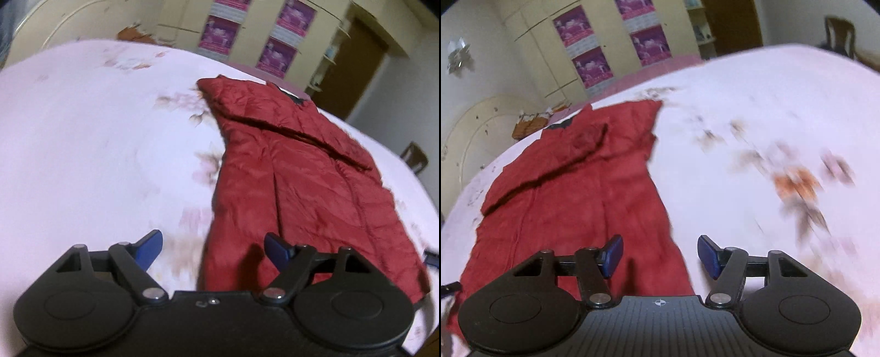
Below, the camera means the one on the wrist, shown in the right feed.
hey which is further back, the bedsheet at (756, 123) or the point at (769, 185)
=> the bedsheet at (756, 123)
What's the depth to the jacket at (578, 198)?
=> 287 mm
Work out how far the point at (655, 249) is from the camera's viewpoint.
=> 202 mm
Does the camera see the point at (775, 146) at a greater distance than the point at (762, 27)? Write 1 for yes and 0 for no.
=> 0
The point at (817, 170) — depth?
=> 204 mm
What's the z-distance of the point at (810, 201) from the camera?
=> 183 mm
